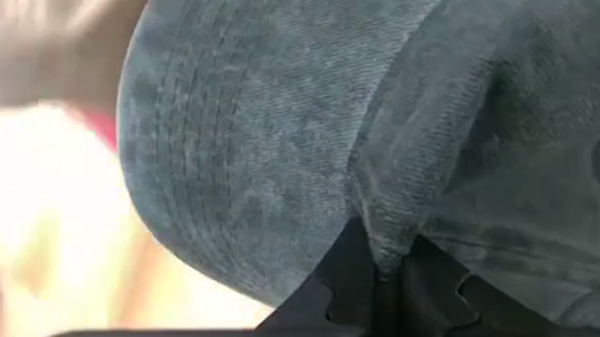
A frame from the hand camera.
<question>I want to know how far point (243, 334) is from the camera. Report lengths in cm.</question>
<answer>3.7 centimetres from the camera.</answer>
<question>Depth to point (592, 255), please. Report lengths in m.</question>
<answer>I'd estimate 0.111 metres.</answer>
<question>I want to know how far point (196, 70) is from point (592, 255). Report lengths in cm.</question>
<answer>It's about 11.3 centimetres.</answer>
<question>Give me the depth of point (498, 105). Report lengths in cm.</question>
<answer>About 8.8 centimetres from the camera.</answer>
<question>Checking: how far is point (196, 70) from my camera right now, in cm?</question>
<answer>Estimated at 12.3 centimetres.</answer>
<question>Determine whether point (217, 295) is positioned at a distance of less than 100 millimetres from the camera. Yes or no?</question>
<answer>no</answer>
